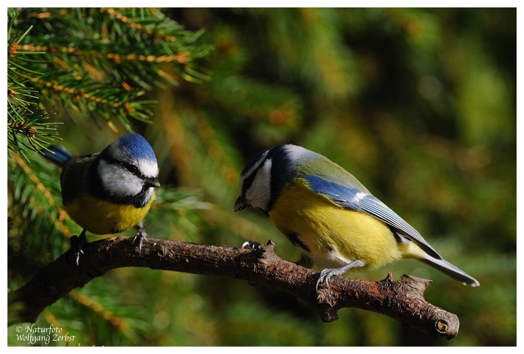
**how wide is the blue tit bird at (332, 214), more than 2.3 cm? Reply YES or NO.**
YES

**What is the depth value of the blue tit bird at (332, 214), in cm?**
29.1 cm

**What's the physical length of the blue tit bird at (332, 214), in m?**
0.106 m

